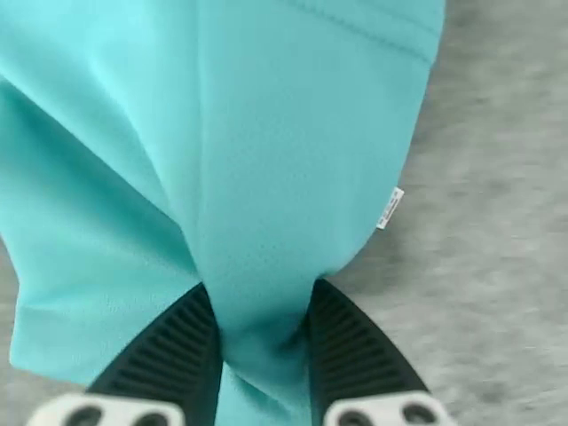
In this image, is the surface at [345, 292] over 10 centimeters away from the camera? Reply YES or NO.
YES
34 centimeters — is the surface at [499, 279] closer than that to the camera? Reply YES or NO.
YES
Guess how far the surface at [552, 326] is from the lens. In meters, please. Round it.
Looks like 0.18 meters.
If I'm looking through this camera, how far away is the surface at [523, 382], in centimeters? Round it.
About 19 centimeters from the camera.
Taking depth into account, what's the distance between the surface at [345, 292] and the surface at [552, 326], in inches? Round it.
Around 4 inches.
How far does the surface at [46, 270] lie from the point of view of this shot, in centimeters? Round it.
Close to 15 centimeters.
